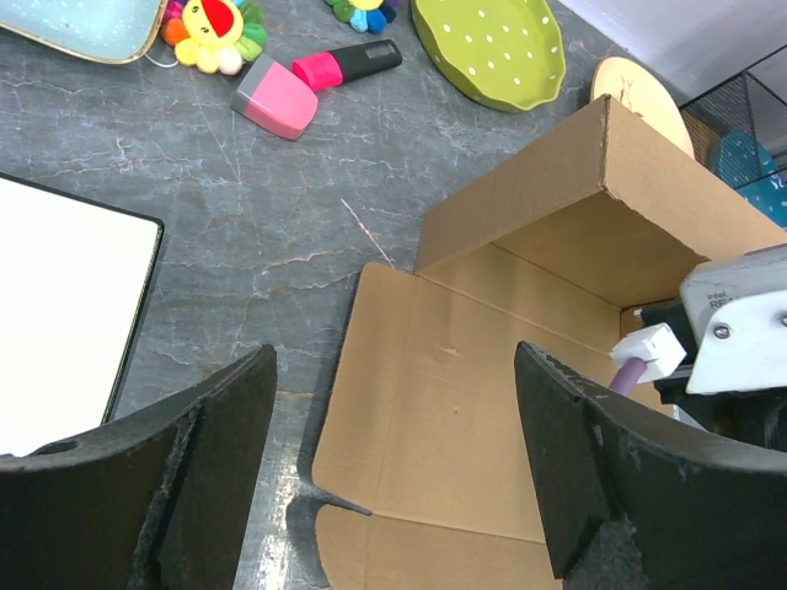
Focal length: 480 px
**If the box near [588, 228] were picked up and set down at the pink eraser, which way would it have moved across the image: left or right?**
left

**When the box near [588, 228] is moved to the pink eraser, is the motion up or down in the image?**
up

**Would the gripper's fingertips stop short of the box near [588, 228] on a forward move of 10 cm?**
yes

